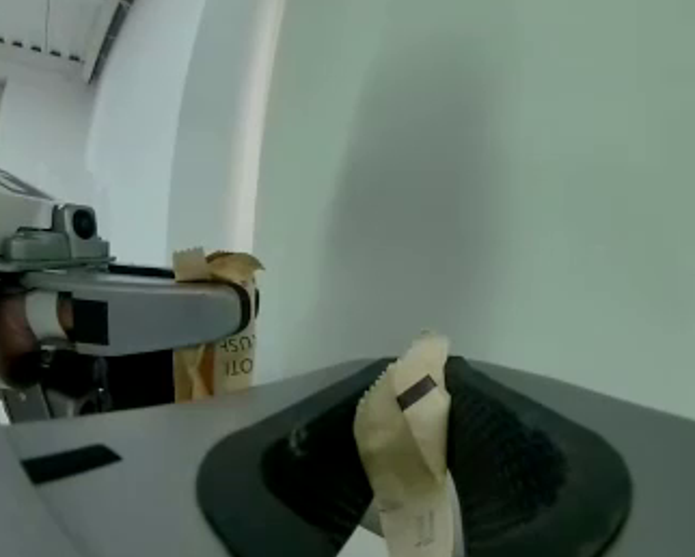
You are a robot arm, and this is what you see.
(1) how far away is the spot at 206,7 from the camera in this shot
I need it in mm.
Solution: Looks like 486 millimeters.
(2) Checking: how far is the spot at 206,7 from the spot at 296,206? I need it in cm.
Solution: Around 43.6 centimeters.
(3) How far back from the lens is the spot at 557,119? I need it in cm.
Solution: 25.4 centimeters or so.
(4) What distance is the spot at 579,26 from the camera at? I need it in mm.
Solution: Approximately 216 millimeters.
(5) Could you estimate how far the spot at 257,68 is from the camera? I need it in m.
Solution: 0.591 meters from the camera.
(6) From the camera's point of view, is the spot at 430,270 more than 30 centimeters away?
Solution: Yes.
